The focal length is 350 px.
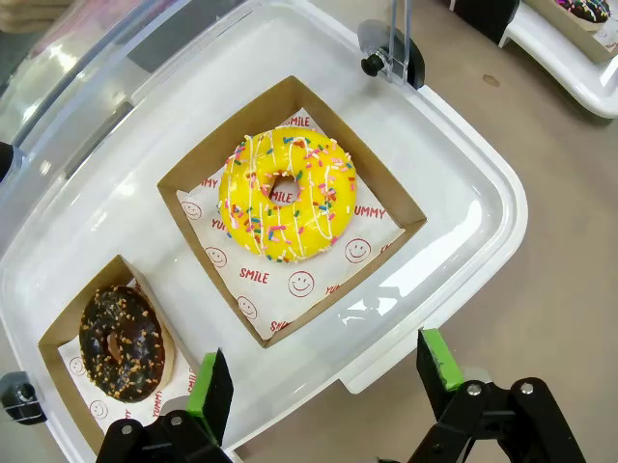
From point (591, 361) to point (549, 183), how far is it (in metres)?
0.149

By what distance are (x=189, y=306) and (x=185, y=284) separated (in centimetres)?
1.7

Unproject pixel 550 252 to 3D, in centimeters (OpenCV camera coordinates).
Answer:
(18.4, 1.2, 22.0)

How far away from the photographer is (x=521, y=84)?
241 millimetres

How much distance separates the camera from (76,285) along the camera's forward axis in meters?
0.276

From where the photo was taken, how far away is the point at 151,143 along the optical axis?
0.283m

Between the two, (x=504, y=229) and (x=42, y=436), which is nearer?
(x=504, y=229)

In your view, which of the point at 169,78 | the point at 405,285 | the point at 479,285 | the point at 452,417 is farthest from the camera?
the point at 169,78

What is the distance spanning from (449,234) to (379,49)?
13.4 cm

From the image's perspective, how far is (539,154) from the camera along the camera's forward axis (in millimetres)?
231

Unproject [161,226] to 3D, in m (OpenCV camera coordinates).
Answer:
(-0.119, -0.008, 0.267)

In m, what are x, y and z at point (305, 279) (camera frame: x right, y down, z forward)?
(-0.002, 0.030, 0.241)

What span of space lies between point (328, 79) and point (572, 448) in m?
0.279

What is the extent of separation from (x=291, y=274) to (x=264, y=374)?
76 mm

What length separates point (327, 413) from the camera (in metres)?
0.231

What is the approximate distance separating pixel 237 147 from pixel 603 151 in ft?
1.030

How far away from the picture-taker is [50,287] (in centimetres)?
28.4

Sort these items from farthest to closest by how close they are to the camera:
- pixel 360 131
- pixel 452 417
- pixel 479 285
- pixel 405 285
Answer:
pixel 360 131, pixel 405 285, pixel 479 285, pixel 452 417

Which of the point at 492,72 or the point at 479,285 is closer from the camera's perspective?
the point at 479,285

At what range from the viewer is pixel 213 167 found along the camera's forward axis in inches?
10.18

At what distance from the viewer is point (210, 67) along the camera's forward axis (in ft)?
0.935

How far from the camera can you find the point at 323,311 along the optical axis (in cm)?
22.6

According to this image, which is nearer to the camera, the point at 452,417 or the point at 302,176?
the point at 452,417
